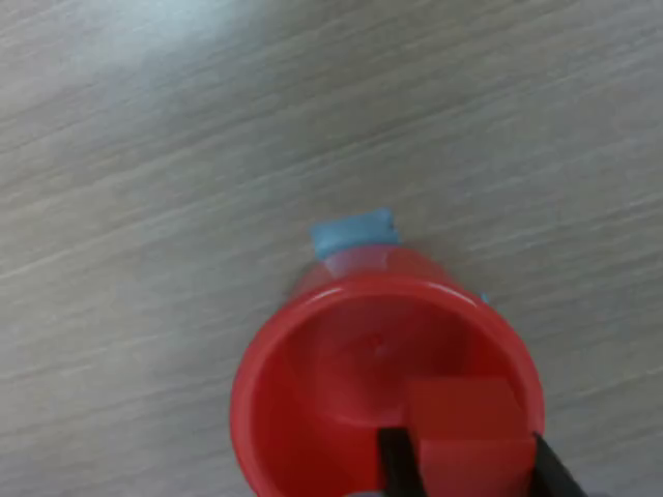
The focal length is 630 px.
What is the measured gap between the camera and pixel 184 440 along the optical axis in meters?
0.281

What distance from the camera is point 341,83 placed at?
0.242 metres

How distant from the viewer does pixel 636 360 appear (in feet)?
0.872

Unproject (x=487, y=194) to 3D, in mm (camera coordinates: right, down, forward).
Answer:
(62, -22, 251)

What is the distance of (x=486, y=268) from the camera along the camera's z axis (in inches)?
10.17

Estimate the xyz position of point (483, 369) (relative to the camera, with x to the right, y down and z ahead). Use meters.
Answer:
(0.057, 0.044, 0.235)

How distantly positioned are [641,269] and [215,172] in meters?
0.175

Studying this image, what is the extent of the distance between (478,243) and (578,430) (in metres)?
0.094

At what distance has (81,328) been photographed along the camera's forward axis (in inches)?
10.61

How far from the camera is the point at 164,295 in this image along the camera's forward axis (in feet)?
0.869

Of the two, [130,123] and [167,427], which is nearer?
[130,123]

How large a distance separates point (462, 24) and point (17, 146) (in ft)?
0.581

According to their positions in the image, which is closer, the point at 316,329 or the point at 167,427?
the point at 316,329

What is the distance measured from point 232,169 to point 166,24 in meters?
0.058

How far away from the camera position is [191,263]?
0.261 metres

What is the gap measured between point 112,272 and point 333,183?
9.9 cm

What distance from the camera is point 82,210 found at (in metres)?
0.257

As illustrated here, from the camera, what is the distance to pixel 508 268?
25.8 centimetres

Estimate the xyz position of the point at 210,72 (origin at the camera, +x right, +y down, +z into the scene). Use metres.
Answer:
(-0.045, -0.068, 0.242)

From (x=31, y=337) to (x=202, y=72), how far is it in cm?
13.3
